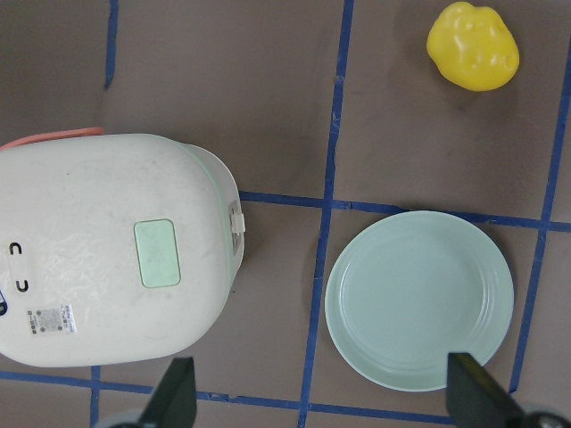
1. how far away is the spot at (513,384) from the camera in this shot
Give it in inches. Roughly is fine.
The depth is 19 in.
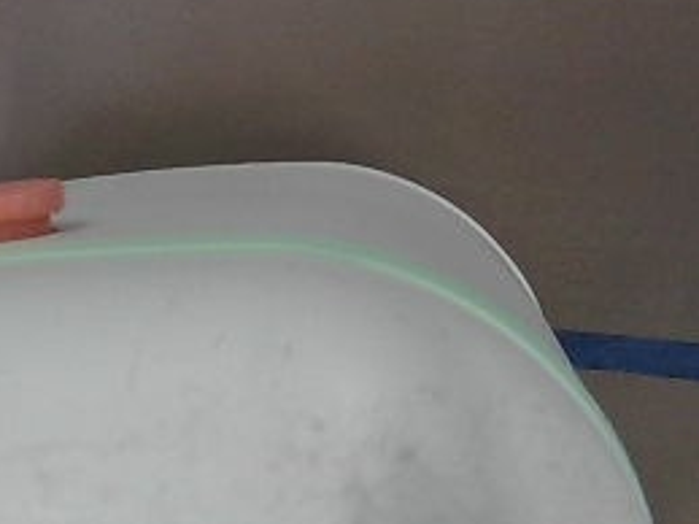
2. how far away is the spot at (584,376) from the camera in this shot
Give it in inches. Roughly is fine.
The depth is 13 in.
